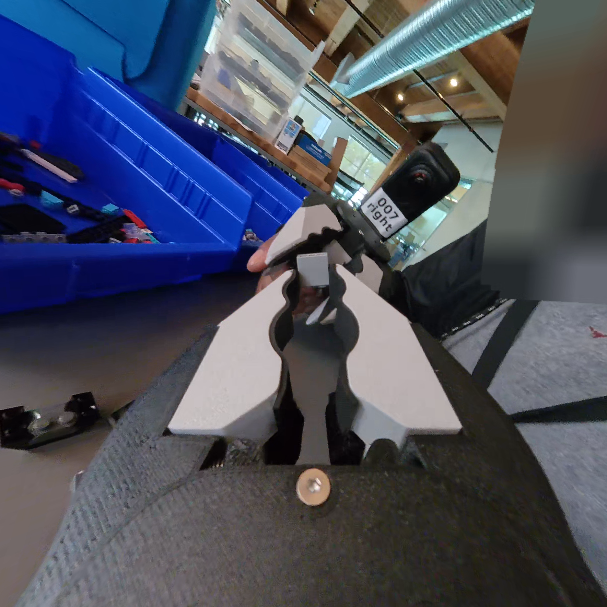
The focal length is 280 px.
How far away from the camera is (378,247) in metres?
0.25

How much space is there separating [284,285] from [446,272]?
33.4cm

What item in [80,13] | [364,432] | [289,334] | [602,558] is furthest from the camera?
[80,13]

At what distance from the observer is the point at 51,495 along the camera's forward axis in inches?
4.52

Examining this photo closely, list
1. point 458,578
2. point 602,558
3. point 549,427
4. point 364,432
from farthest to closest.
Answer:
point 549,427, point 602,558, point 364,432, point 458,578

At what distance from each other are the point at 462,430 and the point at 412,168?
0.710 feet

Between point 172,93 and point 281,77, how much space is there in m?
1.28

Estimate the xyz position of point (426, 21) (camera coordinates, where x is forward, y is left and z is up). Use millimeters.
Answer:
(2416, -1112, 2537)

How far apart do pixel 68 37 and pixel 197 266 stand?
375 mm

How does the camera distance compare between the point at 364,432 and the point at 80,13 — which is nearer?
the point at 364,432

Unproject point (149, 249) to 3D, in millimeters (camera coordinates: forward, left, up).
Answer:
(191, 104, 37)

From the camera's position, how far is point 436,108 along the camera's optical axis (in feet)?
15.95

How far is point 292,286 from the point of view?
12.3cm

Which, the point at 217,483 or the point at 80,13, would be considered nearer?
the point at 217,483

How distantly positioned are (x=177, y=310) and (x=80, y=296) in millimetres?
71

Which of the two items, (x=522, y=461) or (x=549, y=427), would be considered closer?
(x=522, y=461)

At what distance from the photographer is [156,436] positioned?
64 millimetres

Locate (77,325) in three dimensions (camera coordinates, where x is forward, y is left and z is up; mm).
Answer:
(180, 142, -13)

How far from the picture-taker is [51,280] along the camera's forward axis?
146 mm

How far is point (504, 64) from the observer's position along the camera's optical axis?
2.92 meters

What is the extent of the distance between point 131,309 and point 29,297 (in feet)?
0.23

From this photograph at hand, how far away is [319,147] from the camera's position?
147.1 centimetres

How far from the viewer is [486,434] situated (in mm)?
62
